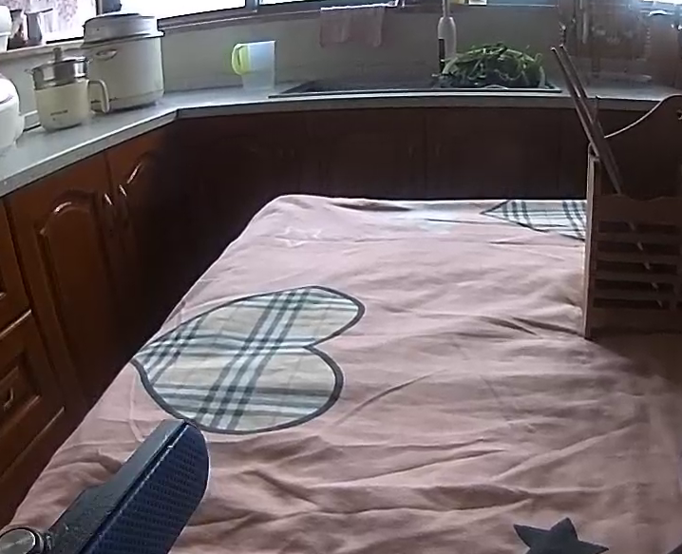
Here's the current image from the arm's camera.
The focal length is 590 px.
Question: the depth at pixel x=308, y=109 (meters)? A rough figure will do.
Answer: ~1.51 meters.

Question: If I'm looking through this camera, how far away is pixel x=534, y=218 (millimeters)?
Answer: ~677 millimeters.

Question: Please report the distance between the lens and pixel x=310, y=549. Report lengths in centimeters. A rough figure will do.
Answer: ~26 centimeters.

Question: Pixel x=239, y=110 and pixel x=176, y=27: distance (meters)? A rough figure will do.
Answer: ~0.86 meters.

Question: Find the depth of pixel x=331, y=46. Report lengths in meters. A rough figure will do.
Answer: ~1.94 meters.

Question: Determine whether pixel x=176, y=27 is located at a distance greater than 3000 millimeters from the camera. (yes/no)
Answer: No.

